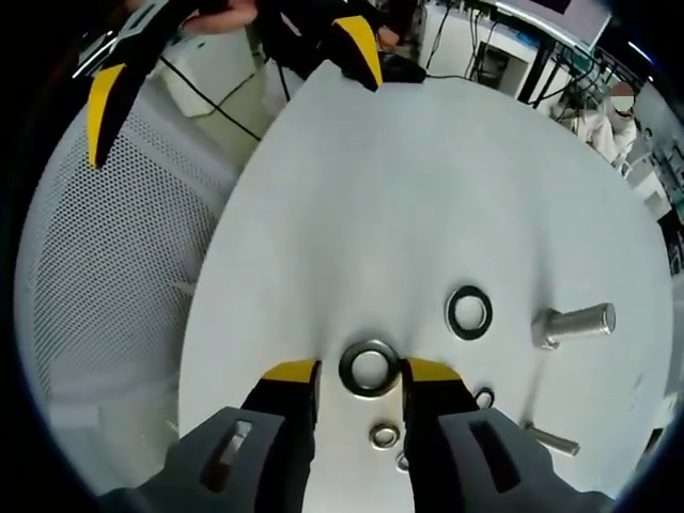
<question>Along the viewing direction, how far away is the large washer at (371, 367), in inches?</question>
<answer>4.7 in.</answer>
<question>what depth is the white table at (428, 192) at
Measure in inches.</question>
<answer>6.1 in.</answer>
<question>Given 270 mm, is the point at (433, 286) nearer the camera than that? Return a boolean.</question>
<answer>True</answer>
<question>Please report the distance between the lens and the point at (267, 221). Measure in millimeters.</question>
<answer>153 mm.</answer>
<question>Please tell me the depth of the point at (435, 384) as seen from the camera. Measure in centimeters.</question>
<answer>7.7 cm.</answer>
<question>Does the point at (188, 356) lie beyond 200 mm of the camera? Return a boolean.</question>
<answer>False</answer>
